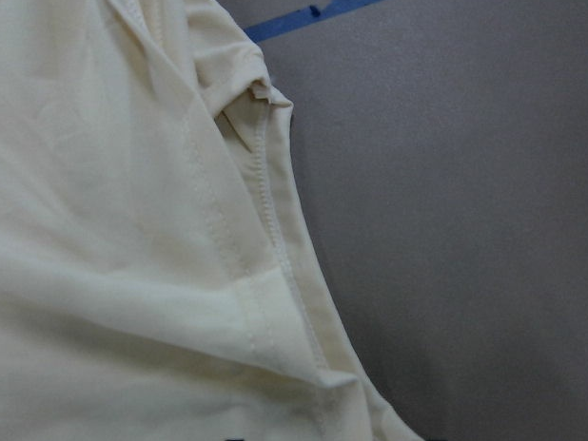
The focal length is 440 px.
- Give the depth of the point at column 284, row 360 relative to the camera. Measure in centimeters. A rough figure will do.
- About 16 cm.
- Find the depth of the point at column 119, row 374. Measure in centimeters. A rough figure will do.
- About 17 cm.
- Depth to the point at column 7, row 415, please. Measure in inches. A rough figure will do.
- About 7 in.
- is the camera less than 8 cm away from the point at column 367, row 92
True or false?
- False.
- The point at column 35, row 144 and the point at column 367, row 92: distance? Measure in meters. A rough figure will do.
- About 0.16 m.
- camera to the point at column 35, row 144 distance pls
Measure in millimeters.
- About 205 mm.
